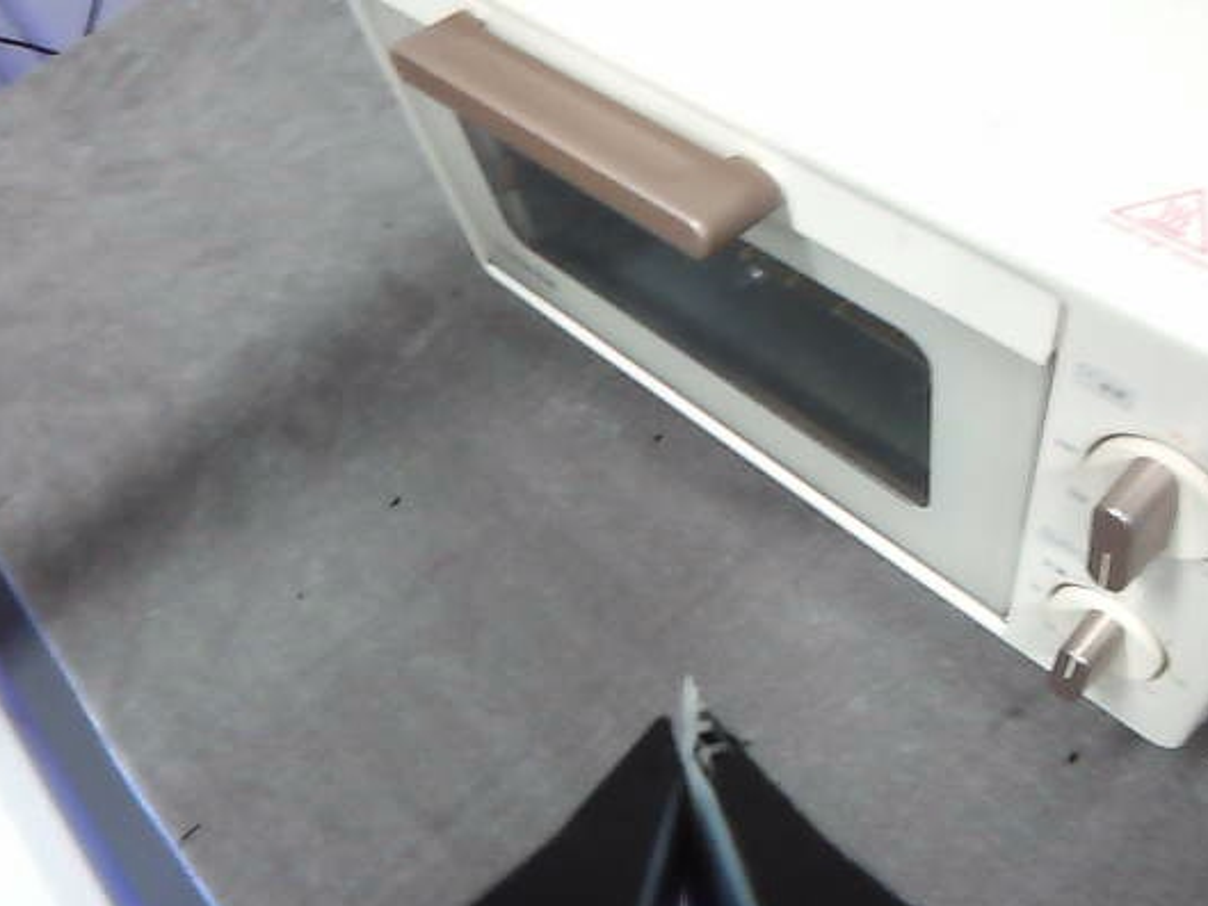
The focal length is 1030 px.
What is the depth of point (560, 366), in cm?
49.0
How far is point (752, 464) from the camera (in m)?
0.443
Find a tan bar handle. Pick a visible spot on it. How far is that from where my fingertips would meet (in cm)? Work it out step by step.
Where the fingertips would meet: pixel (688, 743), depth ~ 13.4 cm
Tan bar handle: pixel (688, 195), depth ~ 25.8 cm
Ahead = object depth - fingertip depth = 25.8 - 13.4 = 12.4 cm
Right of the fingertips ~ 0.0 cm
Down from the fingertips ~ -11.4 cm
Distance = sqrt(ahead**2 + right**2 + down**2) = sqrt(12.4**2 + 0.0**2 + (-11.4)**2) = 16.8 cm
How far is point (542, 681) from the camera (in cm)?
41.0
